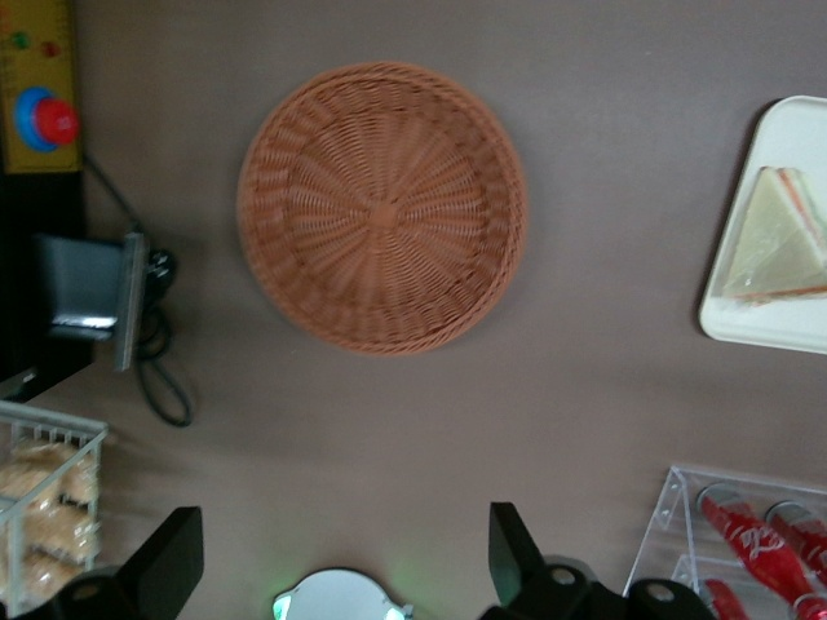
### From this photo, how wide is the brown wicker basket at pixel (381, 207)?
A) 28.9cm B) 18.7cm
A

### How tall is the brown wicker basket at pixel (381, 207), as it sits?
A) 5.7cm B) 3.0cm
A

